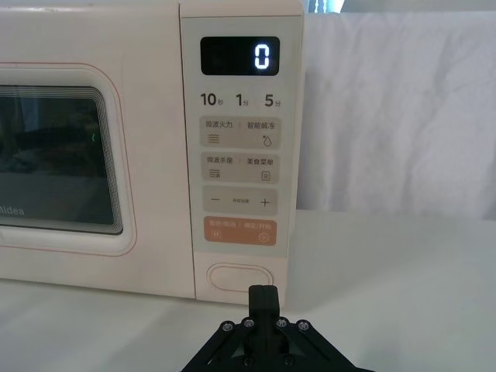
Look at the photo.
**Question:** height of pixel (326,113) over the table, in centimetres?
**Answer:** 13.9 cm.

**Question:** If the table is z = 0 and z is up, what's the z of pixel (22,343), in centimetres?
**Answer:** 0.0 cm.

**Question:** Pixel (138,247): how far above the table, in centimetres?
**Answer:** 6.0 cm.

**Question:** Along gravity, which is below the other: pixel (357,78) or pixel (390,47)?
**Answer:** Pixel (357,78).

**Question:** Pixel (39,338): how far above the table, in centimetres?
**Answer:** 0.0 cm.

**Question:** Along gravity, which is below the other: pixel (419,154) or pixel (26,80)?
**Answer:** Pixel (419,154).

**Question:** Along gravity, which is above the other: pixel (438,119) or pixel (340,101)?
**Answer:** Pixel (340,101).

